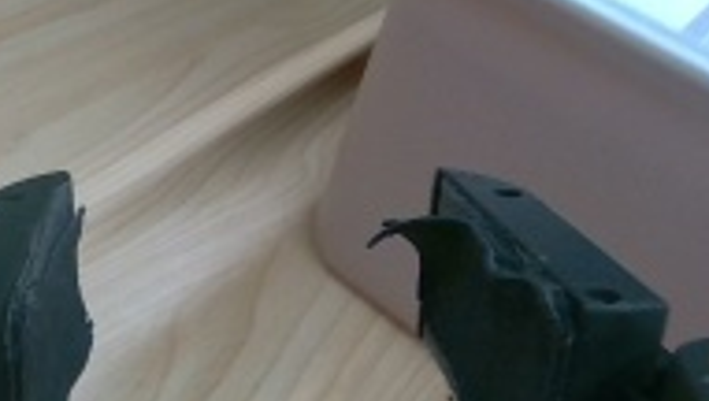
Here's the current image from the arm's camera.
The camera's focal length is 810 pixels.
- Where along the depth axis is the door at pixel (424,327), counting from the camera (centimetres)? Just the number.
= Can't see any door
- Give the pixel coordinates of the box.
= (603,183)
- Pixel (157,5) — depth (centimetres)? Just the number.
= 37.5
